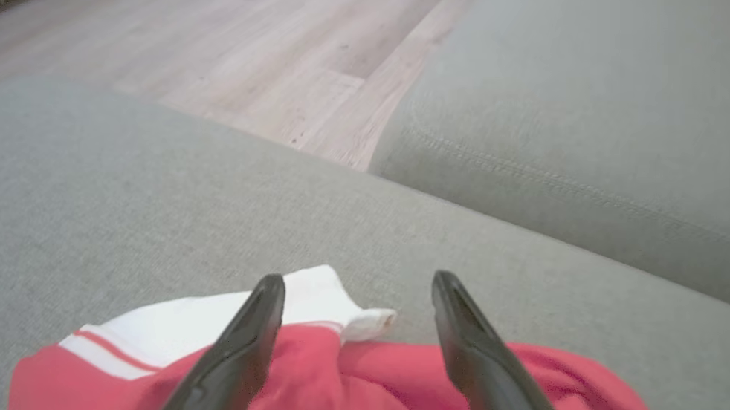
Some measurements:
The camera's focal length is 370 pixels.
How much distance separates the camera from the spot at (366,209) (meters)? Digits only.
0.254
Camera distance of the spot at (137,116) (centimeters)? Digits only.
33.6
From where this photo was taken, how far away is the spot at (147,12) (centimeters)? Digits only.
145.8
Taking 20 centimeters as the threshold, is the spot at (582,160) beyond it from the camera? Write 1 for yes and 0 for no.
1
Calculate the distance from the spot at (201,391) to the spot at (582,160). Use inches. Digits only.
14.6
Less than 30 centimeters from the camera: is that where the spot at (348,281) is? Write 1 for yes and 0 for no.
1
